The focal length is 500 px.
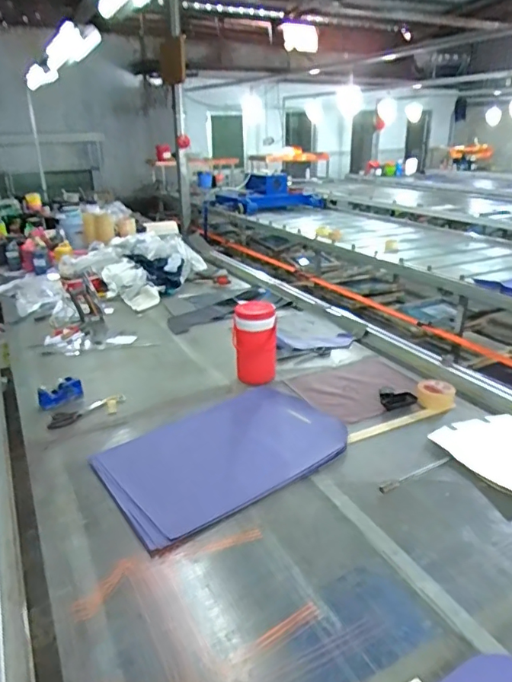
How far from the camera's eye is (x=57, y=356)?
206.5 centimetres

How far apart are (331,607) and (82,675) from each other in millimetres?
417

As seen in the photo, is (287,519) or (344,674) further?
(287,519)

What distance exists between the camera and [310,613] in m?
0.87

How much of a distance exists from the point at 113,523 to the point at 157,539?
0.387 ft

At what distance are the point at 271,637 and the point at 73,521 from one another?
19.97 inches

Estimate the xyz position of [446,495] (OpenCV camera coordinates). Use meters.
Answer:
(0.433, 0.353, 1.147)

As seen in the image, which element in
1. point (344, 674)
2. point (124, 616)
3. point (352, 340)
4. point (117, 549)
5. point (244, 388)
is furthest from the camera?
point (352, 340)

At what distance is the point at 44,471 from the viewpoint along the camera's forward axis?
1.30 m

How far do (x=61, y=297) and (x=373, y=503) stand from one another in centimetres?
209.1

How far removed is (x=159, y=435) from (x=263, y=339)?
1.561ft

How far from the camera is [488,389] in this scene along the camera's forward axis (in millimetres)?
1585

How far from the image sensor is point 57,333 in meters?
2.23

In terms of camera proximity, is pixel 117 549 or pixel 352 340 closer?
pixel 117 549

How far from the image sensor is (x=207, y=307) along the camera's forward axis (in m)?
2.52

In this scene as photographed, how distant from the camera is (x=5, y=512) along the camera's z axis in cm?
123.8

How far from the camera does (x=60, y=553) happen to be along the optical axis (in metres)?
1.02

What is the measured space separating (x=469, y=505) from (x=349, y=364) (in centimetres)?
78.1

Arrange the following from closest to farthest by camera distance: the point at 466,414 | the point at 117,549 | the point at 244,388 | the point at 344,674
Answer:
the point at 344,674
the point at 117,549
the point at 466,414
the point at 244,388

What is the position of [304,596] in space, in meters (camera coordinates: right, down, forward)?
(0.087, 0.461, 0.908)

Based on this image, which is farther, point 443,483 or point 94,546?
point 443,483

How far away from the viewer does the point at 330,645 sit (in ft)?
2.70

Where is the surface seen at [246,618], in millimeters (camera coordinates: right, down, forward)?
(-16, 481, 871)
